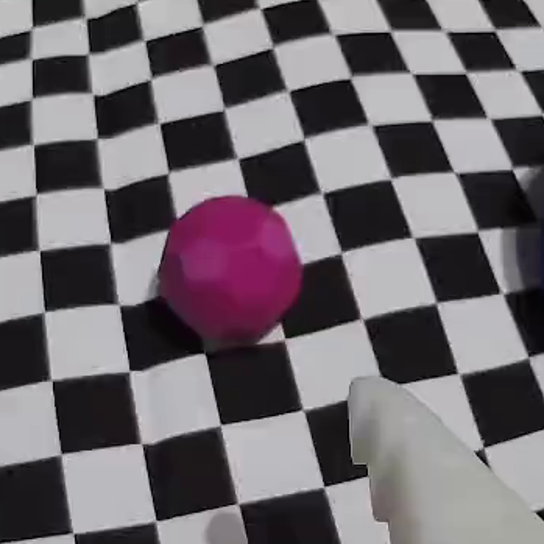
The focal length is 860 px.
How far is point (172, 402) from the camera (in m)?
0.20
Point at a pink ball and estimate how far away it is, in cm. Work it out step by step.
Position in the image: (233, 270)
Endpoints: (177, 222), (284, 312)
Apparent span = √((284 - 177)² + (312 - 222)²) = 140 px
True span ≈ 3.3 cm
Distance = focal length × true span / apparent span = 860 × 3.3 / 140 = 20.3 cm
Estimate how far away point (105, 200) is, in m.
0.24
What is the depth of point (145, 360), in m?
0.21
